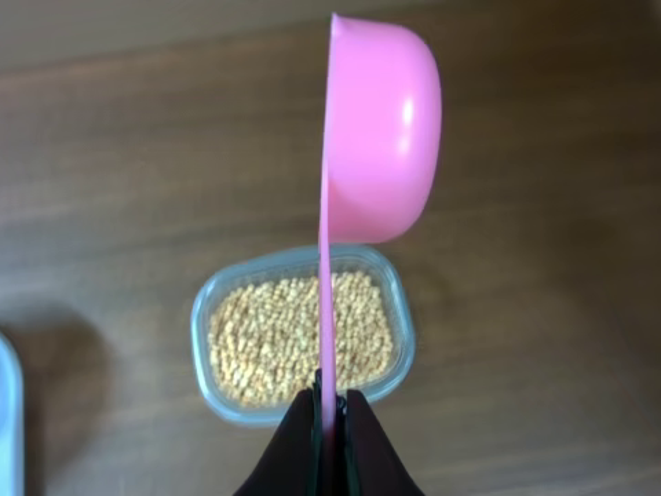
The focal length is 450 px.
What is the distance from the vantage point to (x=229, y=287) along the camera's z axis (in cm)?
34.8

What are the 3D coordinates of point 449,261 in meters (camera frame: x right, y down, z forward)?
(0.112, 0.012, 0.421)

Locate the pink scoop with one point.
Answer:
(380, 131)

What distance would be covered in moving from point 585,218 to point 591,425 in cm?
19.2

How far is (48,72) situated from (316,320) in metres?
0.406

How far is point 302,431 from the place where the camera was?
0.073m

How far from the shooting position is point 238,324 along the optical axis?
34.5 centimetres

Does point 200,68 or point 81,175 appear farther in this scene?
point 200,68

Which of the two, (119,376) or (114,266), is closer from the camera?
(119,376)

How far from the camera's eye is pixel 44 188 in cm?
43.9

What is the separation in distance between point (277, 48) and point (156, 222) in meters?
0.234

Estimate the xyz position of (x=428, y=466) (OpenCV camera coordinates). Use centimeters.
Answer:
(8.1, 18.0, 36.6)

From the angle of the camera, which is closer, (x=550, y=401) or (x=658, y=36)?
(x=550, y=401)

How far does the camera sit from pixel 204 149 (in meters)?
0.455

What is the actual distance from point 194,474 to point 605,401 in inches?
13.90

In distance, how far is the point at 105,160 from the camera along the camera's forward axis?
449 millimetres

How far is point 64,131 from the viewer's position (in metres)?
0.460

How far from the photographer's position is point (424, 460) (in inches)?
14.46
